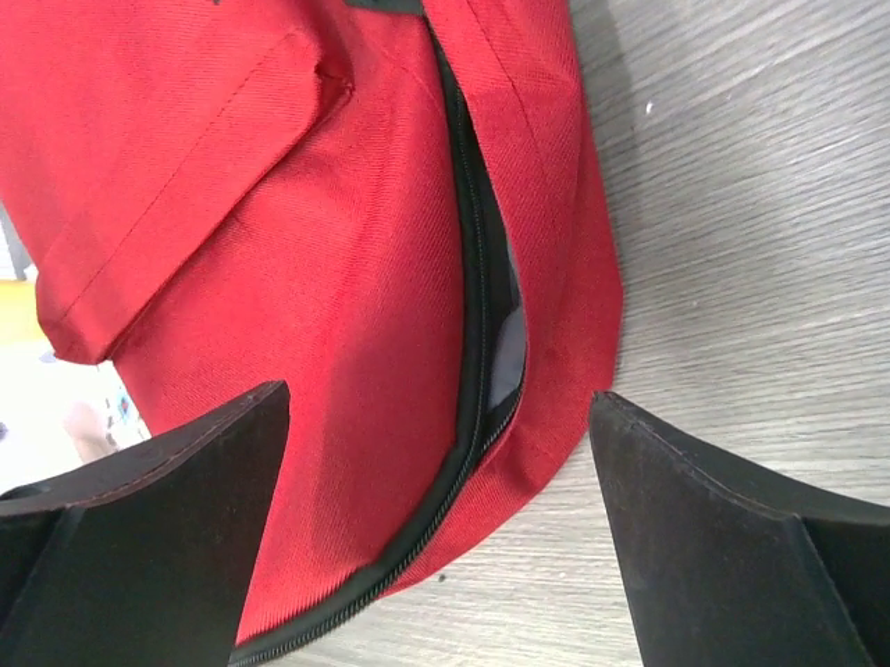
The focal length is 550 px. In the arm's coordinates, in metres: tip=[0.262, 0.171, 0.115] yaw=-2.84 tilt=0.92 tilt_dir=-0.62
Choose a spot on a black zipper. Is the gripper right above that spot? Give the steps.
Black zipper: pixel (477, 431)
Going straight down, the gripper lands at: (517, 369)
Offset right in the image ≈ -0.007 m
Offset up in the image ≈ -0.020 m
Image right, in the arm's axes = (cos(yaw), sin(yaw)) = (cos(-2.84), sin(-2.84)) = (-0.955, -0.297)
Image up, in the arm's axes = (-sin(yaw), cos(yaw)) = (0.297, -0.955)
Move = offset right × image right + offset up × image up = -0.007 × (-0.955, -0.297) + (-0.020) × (0.297, -0.955) = (0.001, 0.021) m
Target = tip + move = (0.262, 0.171) + (0.001, 0.021) = (0.263, 0.192) m
Length of the move = √(0.001² + 0.021²) = 0.021 m
Lined up (within 0.02 m)? 0.021 ≥ 0.02, so no
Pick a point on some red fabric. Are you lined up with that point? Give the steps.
Red fabric: pixel (227, 188)
Going straight down, the gripper lands at: (517, 369)
Offset right in the image ≈ -0.122 m
Offset up in the image ≈ 0.062 m
Image right, in the arm's axes = (cos(yaw), sin(yaw)) = (cos(-2.84), sin(-2.84)) = (-0.955, -0.297)
Image up, in the arm's axes = (-sin(yaw), cos(yaw)) = (0.297, -0.955)
Move = offset right × image right + offset up × image up = -0.122 × (-0.955, -0.297) + 0.062 × (0.297, -0.955) = (0.135, -0.023) m
Target = tip + move = (0.262, 0.171) + (0.135, -0.023) = (0.397, 0.148) m
Length of the move = √(0.135² + (-0.023)²) = 0.137 m
Lined up (within 0.02 m)? 0.137 ≥ 0.02, so no
